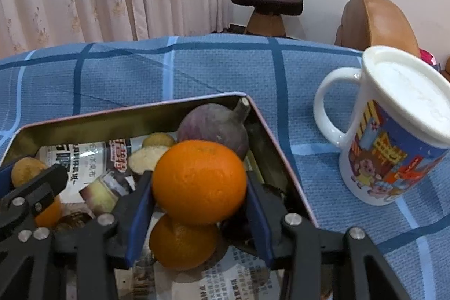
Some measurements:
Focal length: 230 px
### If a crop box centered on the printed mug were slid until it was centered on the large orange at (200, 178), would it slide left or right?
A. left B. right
A

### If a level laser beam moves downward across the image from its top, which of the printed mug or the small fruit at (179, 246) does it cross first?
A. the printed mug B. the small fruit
A

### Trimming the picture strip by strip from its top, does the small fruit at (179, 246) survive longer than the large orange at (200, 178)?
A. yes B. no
A

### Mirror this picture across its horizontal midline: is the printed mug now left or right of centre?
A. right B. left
A

